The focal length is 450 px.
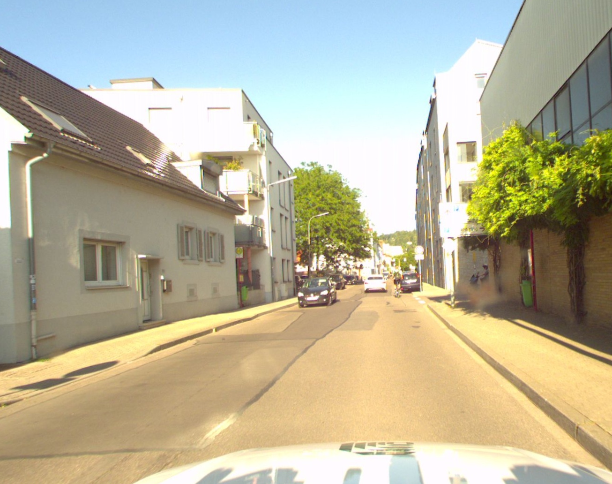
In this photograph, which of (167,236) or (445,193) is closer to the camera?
(167,236)

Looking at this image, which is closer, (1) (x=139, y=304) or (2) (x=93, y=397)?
(2) (x=93, y=397)

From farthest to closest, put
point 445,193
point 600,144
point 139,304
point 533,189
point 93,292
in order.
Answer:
1. point 445,193
2. point 139,304
3. point 93,292
4. point 533,189
5. point 600,144

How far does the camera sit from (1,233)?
405 inches

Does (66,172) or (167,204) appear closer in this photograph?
(66,172)

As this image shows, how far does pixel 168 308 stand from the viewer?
1608 centimetres

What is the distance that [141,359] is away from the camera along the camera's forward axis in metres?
10.8

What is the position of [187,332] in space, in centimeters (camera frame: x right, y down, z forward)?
(-353, 277, 1448)

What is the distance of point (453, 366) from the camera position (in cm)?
718

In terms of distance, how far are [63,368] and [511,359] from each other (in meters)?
9.05

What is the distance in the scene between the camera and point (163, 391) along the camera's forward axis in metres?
7.12

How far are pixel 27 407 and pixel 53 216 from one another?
5362mm

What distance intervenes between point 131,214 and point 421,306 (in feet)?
37.8

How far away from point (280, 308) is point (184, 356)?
1272cm

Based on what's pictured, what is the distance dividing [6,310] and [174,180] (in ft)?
27.0

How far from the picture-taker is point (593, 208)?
7.64 meters

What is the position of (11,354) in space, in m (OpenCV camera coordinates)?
(-5.90, 2.31, 10.14)

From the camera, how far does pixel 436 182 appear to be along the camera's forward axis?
35.6 m

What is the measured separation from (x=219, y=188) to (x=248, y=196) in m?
5.12

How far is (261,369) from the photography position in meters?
7.99

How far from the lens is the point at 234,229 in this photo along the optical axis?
23.0 metres

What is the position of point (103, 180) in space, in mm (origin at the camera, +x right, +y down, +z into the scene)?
(-5296, -1568, 13234)

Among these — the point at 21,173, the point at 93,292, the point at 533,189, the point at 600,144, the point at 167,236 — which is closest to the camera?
the point at 600,144
